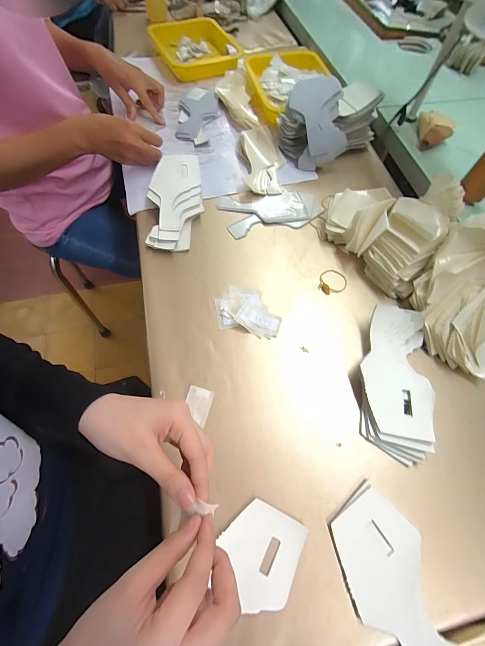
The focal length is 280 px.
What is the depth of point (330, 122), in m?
0.52
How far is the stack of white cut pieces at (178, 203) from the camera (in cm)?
52.6
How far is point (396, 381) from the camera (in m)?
0.37
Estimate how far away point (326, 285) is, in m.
0.47
